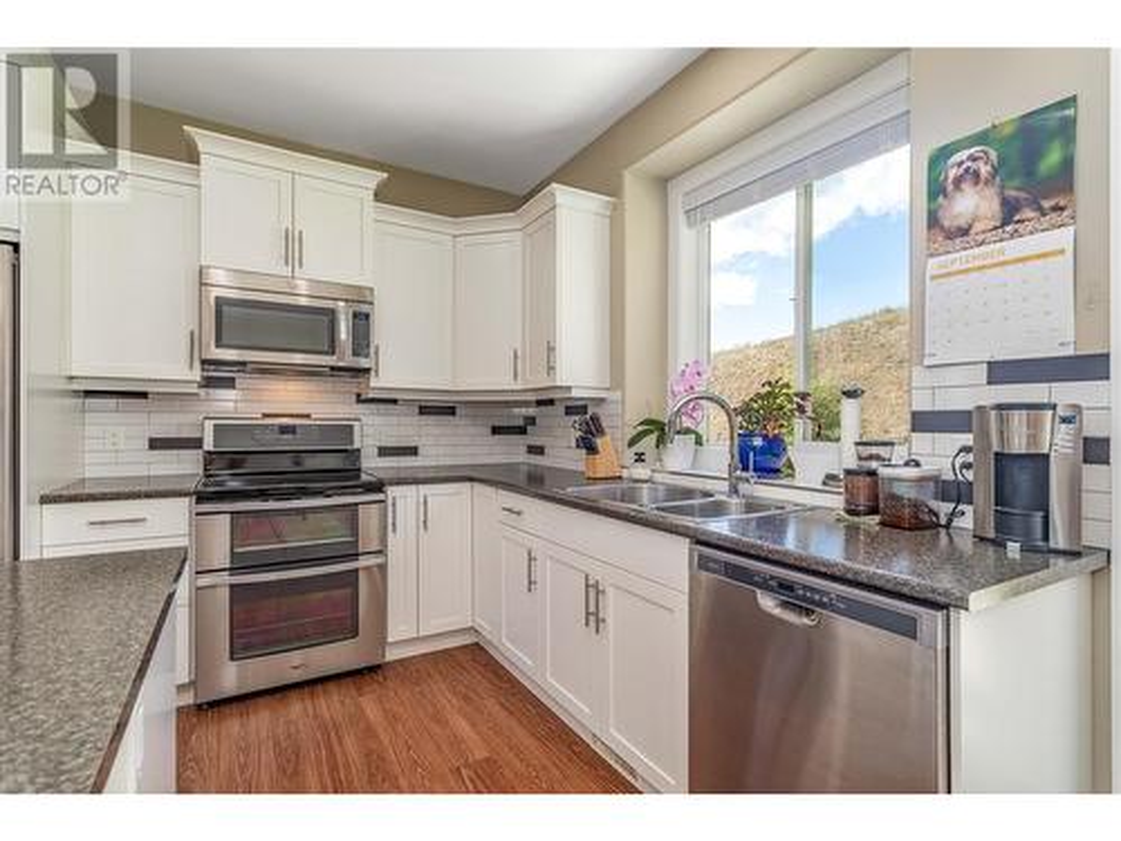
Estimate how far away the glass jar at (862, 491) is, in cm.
161.3
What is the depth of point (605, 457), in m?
2.73
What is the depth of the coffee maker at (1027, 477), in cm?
126.7
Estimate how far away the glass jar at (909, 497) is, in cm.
147.0
